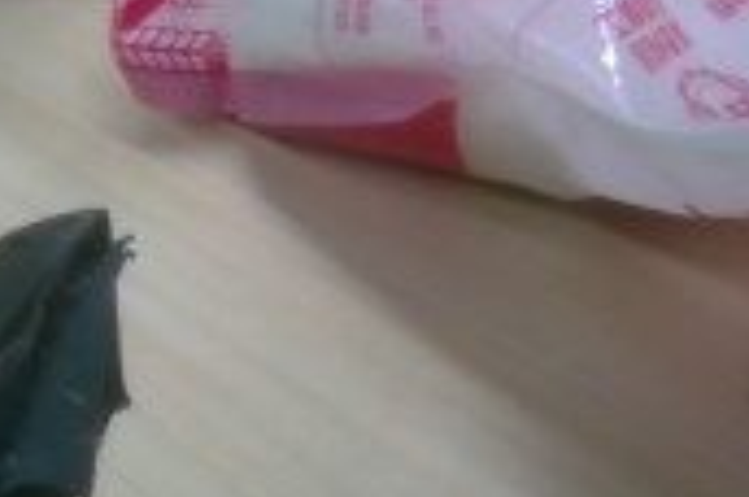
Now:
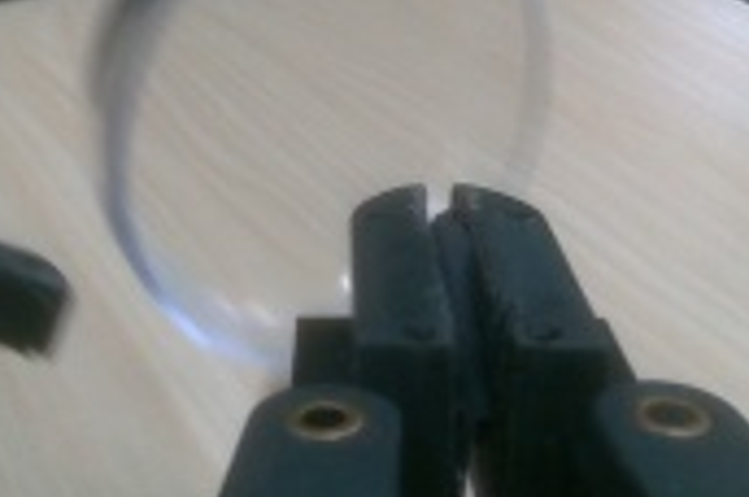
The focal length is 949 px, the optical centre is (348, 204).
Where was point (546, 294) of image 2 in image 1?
on the gripper
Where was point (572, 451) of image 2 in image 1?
on the gripper
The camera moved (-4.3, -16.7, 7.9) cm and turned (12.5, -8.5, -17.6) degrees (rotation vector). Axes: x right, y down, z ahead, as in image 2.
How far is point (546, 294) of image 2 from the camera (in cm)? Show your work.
Same point in image 1: it moves with the camera, so can't triangulate
Estimated depth ~ 8.3 cm
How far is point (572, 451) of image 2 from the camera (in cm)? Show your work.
Same point in image 1: it moves with the camera, so can't triangulate
Estimated depth ~ 7.3 cm
